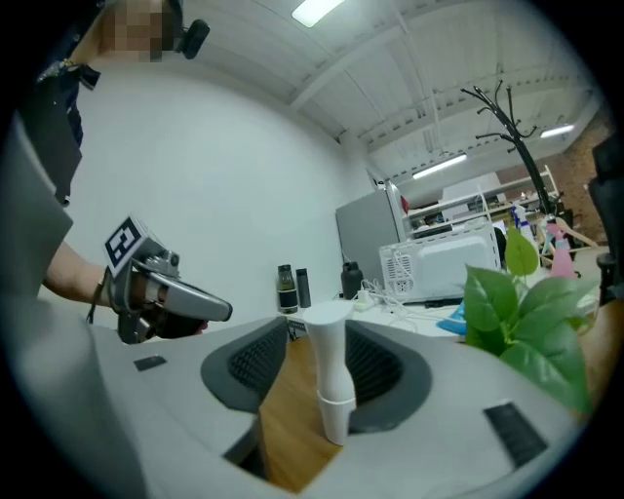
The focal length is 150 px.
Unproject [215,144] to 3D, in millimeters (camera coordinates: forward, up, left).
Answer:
(640, 582, 555)

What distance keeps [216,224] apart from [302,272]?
0.497 meters

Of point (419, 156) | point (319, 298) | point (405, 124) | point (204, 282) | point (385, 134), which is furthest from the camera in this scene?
point (419, 156)

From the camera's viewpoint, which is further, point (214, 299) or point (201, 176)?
point (201, 176)

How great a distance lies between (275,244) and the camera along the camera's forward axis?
2.693 ft

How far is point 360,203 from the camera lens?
1121 millimetres

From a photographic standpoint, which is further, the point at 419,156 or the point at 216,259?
the point at 419,156

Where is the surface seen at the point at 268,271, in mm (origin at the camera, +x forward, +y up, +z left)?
(757, -129, 241)

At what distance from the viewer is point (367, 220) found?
1.085 meters

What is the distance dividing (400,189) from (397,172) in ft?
1.483

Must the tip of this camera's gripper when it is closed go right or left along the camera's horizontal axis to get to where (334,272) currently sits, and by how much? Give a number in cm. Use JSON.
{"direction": "right", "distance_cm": 17.4}

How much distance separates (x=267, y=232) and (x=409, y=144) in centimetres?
279.9

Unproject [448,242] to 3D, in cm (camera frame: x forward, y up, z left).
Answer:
(40.8, 1.8, -46.9)

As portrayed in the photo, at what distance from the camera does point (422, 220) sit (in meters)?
3.059

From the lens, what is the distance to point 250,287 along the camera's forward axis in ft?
2.188

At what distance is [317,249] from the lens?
41.48 inches

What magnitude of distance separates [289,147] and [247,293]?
112.7 cm

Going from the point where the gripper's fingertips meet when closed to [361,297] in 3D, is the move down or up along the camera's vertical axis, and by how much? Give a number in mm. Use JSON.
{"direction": "down", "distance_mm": 165}

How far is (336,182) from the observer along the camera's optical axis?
4.809 feet

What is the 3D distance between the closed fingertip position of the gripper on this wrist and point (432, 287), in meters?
0.554

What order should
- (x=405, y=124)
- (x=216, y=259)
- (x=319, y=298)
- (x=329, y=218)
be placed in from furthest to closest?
(x=405, y=124) > (x=329, y=218) > (x=319, y=298) > (x=216, y=259)

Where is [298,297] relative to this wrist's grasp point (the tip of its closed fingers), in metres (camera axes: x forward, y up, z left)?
(0.671, -0.225, 0.075)

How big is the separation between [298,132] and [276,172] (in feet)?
2.201

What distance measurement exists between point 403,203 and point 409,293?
828 mm

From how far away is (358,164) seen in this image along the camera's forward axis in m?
1.654

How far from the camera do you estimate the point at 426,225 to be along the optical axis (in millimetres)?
2703

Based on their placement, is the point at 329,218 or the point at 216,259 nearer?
the point at 216,259
